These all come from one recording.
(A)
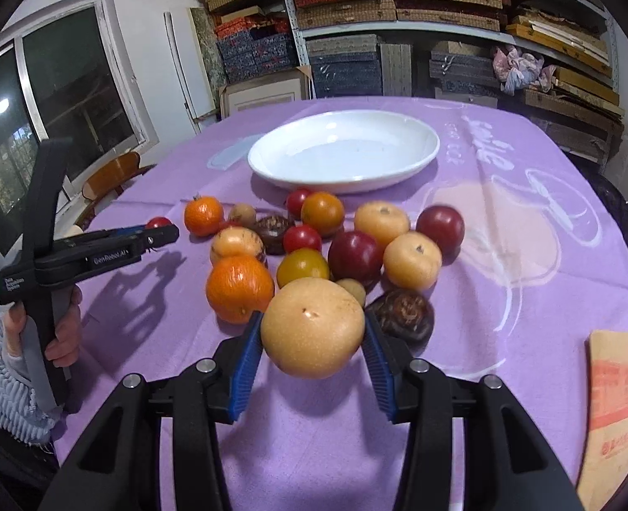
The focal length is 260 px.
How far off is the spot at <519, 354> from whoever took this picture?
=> Approx. 12.0 centimeters
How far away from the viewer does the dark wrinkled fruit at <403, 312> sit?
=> Approx. 14.2 centimeters
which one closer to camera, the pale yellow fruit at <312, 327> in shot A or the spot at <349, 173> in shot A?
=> The pale yellow fruit at <312, 327> in shot A
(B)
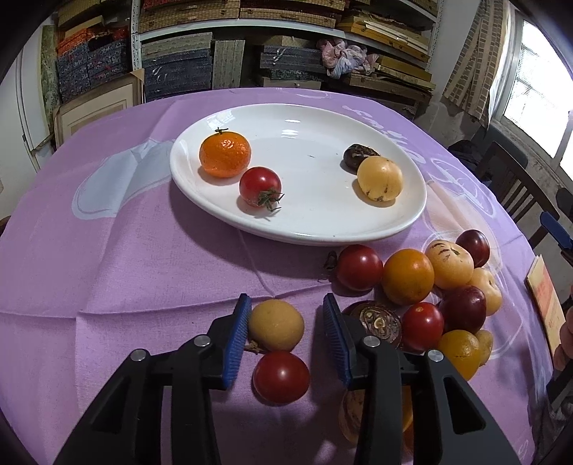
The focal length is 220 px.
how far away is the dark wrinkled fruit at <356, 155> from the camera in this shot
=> Approx. 20.8 centimeters
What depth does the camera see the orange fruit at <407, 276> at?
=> Approx. 11.8 centimeters
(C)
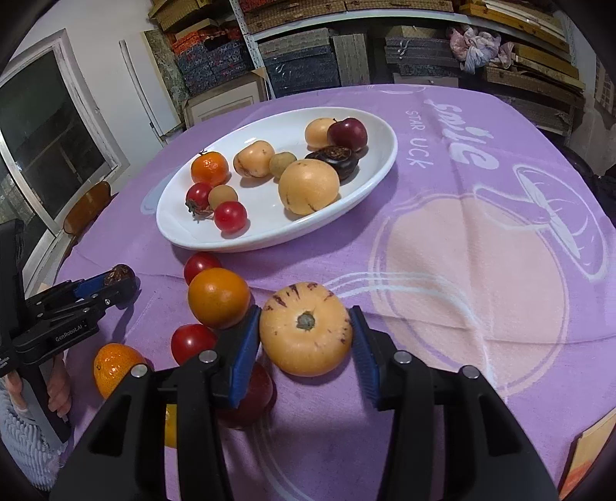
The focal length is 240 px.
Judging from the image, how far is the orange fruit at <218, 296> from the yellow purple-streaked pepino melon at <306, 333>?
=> Approx. 5.6 centimeters
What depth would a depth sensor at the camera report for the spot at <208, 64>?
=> Approx. 106.5 centimeters
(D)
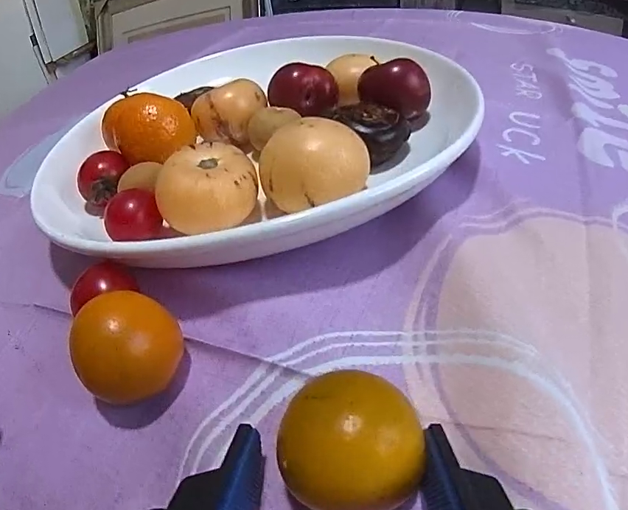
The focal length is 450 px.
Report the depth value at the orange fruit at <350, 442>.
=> Approx. 9.7 centimeters
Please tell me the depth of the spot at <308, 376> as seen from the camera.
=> Approx. 14.5 centimeters
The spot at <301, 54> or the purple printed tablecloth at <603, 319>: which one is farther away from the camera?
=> The spot at <301, 54>
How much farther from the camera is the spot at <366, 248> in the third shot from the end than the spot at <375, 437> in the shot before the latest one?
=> 4.8 centimeters
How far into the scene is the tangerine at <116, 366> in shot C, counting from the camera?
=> Approx. 10.2 centimeters
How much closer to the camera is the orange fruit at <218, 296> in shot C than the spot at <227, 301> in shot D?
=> 5.0 centimeters
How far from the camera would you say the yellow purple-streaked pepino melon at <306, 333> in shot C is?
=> Approx. 10.0 centimeters
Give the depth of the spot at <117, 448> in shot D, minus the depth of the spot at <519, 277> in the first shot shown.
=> -2.6 centimeters
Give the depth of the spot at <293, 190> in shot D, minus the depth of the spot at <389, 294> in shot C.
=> 4.6 centimeters
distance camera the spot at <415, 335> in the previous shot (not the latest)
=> Approx. 11.3 centimeters
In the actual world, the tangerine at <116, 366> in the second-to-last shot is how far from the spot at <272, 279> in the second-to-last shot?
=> Approx. 12.6 centimeters
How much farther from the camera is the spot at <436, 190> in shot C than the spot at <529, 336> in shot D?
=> 3.4 centimeters
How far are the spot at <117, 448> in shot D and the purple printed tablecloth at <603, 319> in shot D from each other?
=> Approx. 18.1 centimeters
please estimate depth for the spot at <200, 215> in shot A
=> Approx. 24.9 centimeters
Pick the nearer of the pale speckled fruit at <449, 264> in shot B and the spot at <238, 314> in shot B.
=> The spot at <238, 314> in shot B
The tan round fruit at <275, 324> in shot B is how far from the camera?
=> Approx. 10.2 centimeters
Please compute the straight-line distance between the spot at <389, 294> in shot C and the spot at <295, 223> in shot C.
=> Approx. 7.0 centimeters
